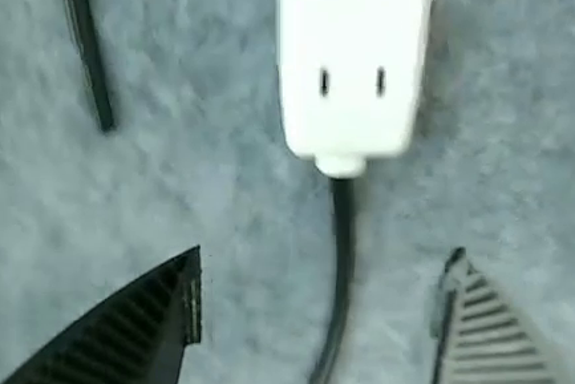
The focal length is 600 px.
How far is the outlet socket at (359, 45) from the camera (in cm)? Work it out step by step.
Actual size ≈ 3.0 cm
Opposite edges: (278, 45), (426, 45)
Apparent size = 426 - 278 = 148 px
Distance = focal length * actual size / apparent size = 600 * 3.0 / 148 = 12.2 cm
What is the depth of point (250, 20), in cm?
13.9
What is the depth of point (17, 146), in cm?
15.4
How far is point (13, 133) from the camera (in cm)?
15.3
